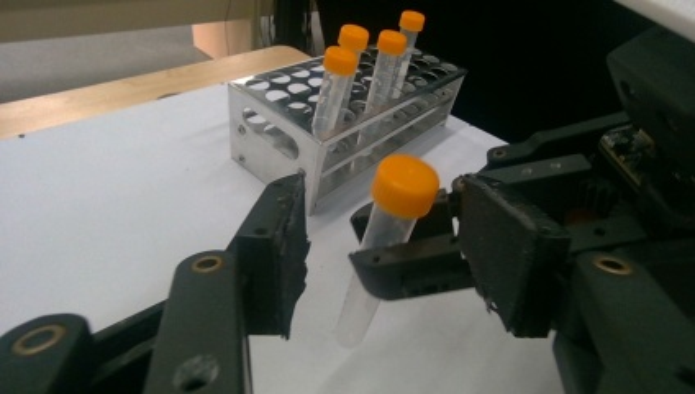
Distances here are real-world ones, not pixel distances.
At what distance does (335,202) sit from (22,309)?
213mm

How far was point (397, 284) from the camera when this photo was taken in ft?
0.421

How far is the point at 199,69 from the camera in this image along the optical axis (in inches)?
19.22

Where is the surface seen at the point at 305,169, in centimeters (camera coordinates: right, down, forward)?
(-3.1, -2.0, 26.7)

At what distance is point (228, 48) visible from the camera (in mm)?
1775

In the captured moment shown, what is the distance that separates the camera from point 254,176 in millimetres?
316

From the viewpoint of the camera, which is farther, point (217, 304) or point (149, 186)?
point (149, 186)

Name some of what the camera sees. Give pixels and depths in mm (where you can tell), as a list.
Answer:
- tube [390, 227]: 124 mm
- rack [271, 130]
- bench [105, 197]: 270 mm

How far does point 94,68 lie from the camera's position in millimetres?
1746

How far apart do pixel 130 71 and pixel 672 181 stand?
7.040 ft

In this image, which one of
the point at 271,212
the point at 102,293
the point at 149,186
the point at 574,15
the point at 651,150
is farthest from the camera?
the point at 574,15

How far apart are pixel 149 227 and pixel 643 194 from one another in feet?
0.911

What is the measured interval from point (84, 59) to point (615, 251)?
2.303m

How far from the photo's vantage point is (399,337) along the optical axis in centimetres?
22.5

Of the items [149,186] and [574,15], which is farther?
[574,15]

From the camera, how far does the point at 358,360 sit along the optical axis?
210 millimetres

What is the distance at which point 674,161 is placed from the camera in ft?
0.373

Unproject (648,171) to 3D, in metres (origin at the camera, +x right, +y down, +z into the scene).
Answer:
(0.099, -0.008, 0.116)
